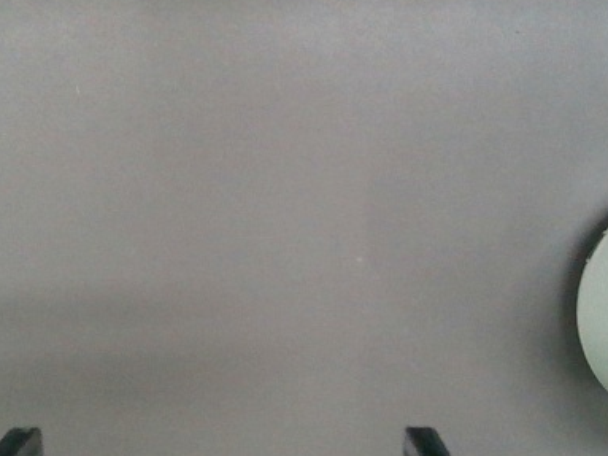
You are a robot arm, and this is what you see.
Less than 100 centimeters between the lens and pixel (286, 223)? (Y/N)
Y
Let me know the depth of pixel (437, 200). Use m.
0.594 meters
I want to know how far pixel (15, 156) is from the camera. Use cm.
55.7 centimeters
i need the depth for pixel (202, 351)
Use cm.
60.3 centimeters
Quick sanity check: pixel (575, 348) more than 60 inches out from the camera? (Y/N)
N
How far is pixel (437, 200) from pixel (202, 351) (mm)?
271 millimeters
